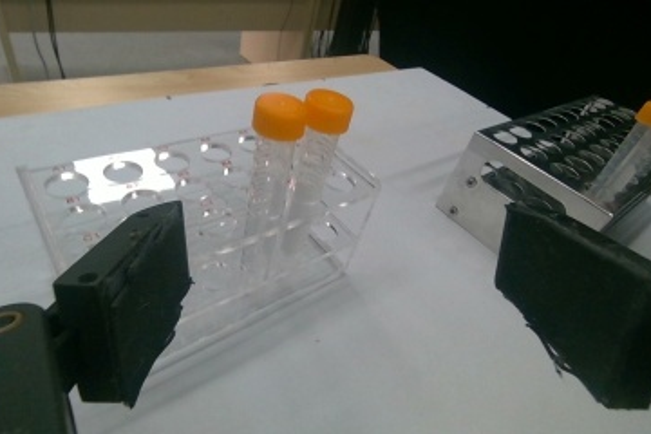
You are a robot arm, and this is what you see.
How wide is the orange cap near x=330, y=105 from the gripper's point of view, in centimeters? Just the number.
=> 2
